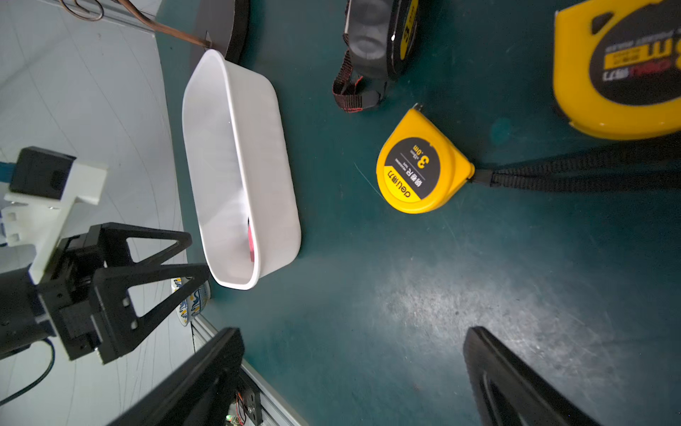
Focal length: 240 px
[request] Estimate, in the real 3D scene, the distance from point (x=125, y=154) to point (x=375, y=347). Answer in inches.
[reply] 28.5
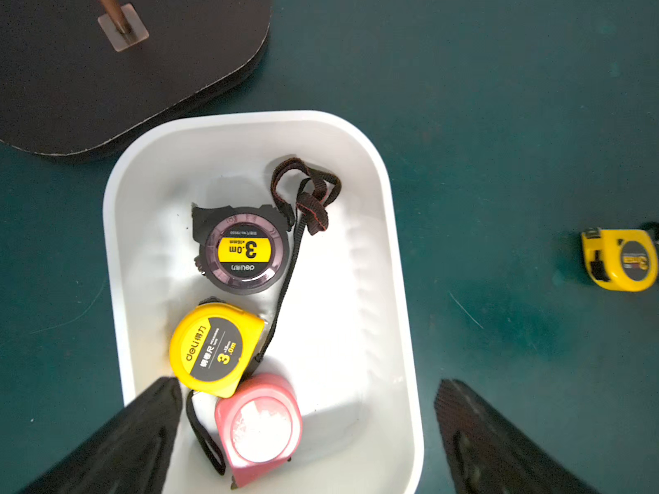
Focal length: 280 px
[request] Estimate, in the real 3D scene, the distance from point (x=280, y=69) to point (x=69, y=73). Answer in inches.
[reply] 5.7
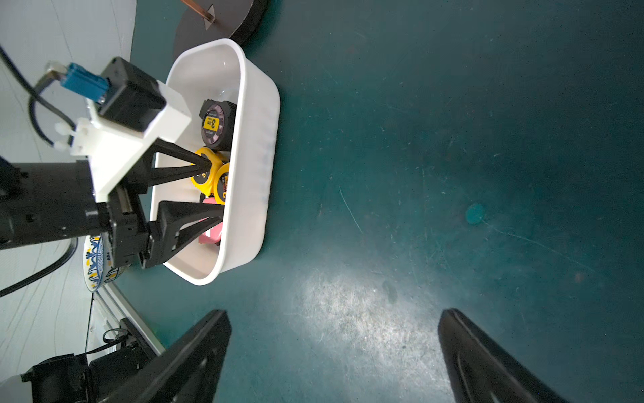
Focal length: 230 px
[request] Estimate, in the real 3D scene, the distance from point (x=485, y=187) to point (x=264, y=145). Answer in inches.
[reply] 8.4
